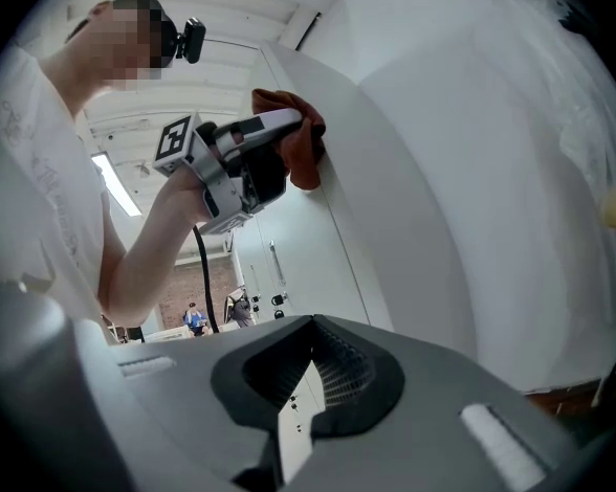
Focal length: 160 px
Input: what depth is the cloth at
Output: Approx. 0.159 m
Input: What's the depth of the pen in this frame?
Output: Pen not visible
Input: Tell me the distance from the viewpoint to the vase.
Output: Vase not found
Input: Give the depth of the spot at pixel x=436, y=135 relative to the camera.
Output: Approx. 0.327 m
